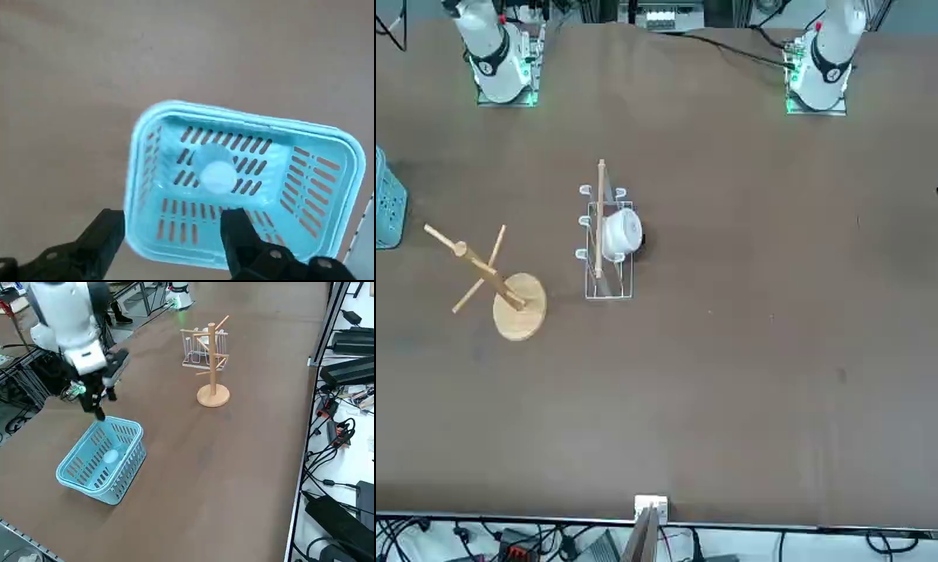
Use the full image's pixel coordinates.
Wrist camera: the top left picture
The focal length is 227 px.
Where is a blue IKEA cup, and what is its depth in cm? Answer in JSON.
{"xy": [217, 173], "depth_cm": 33.0}
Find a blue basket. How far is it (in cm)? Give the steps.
Position in the image: (245, 121)
Edges: (127, 175), (353, 207)
Apparent size = sqrt((353 - 127)^2 + (207 - 175)^2) = 228 px
True size ≈ 27.8 cm
Distance from the camera = focal length * true size / apparent size = 227 * 27.8 / 228 = 27.7 cm
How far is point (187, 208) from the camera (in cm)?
39.2
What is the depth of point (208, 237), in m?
0.330
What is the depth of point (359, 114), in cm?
40.5
